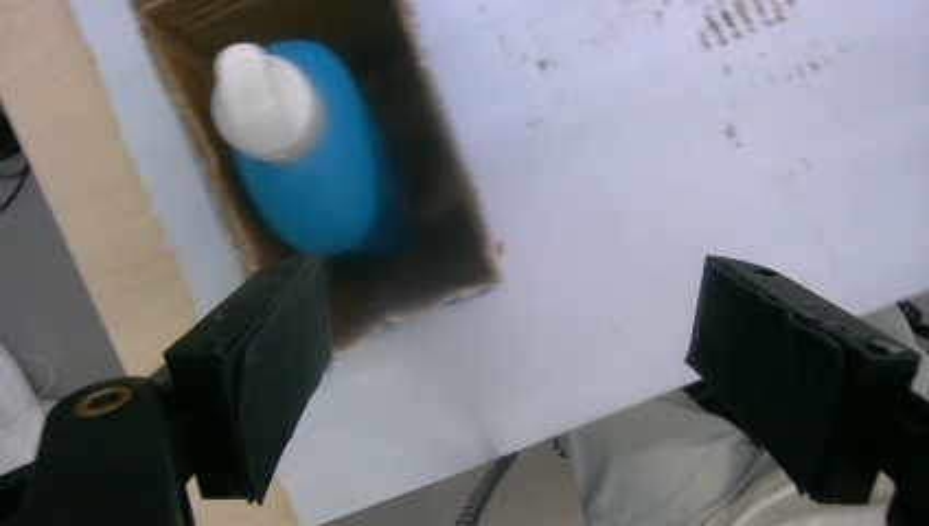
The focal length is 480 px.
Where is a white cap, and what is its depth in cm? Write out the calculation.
Position in the image: (261, 101)
Endpoints: (238, 151), (286, 62)
Size in the image = sqrt((286 - 238)^2 + (151 - 62)^2) = 101 px
True size: about 3.3 cm
Distance from the camera = focal length * true size / size in the image = 480 * 3.3 / 101 = 15.7 cm
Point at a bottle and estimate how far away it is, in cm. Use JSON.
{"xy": [318, 165], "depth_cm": 17.1}
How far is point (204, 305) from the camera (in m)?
0.360
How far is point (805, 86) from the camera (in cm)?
33.9
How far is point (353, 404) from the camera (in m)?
0.355
